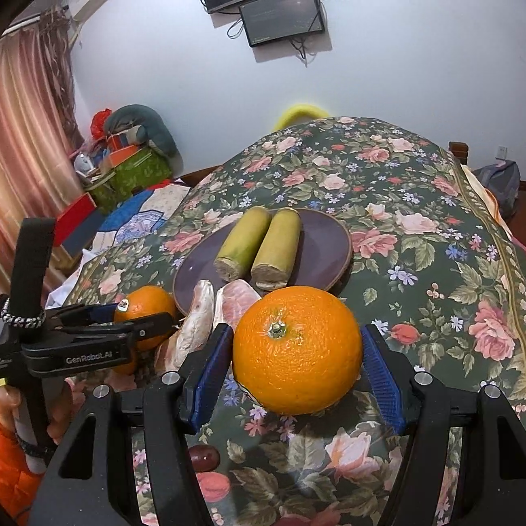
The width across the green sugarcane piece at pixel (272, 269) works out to 1.3 inches.
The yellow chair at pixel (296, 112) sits 46.9 inches from the camera.
